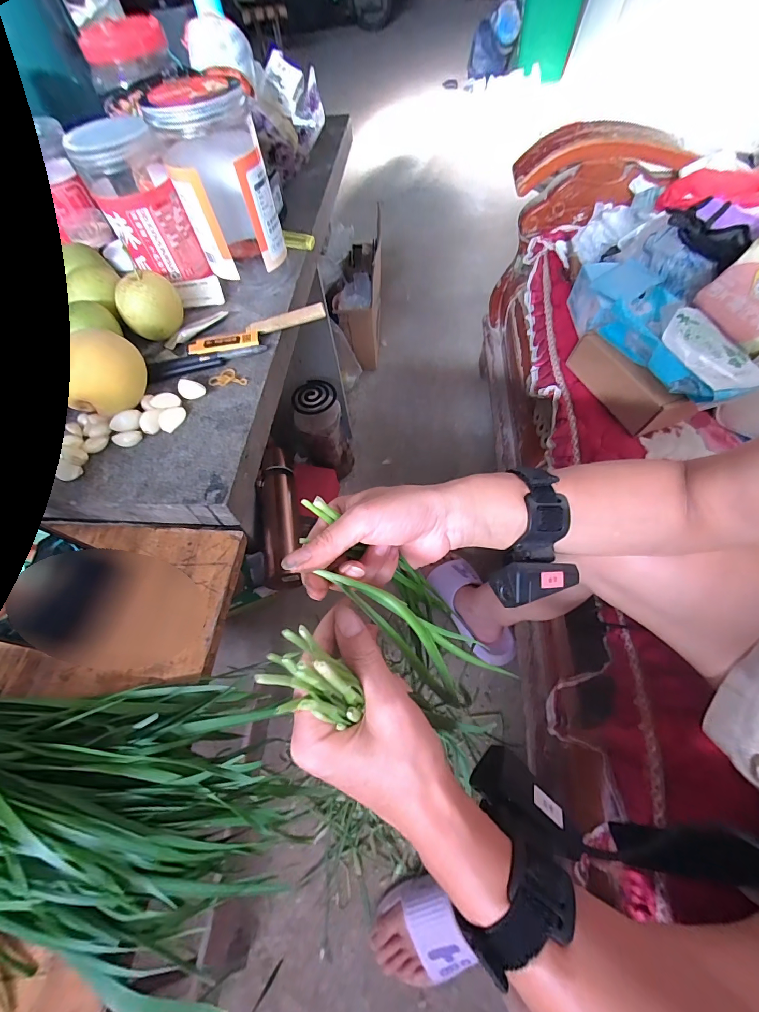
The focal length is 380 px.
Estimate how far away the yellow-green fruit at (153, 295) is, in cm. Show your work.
Endpoints: (116, 285), (182, 323)
Physical size ≈ 8.4 cm
Size in pixels = √((182 − 116)² + (323 − 285)²) = 76 px
Depth = focal length × physical size ÷ size in pixels = 380 × 8.4 ÷ 76 = 42.0 cm
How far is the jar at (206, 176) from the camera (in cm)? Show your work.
Endpoints: (183, 76), (267, 271)
Physical size ≈ 23.5 cm
Size in pixels = √((267 − 183)² + (271 − 76)²) = 212 px
Depth = focal length × physical size ÷ size in pixels = 380 × 23.5 ÷ 212 = 42.1 cm
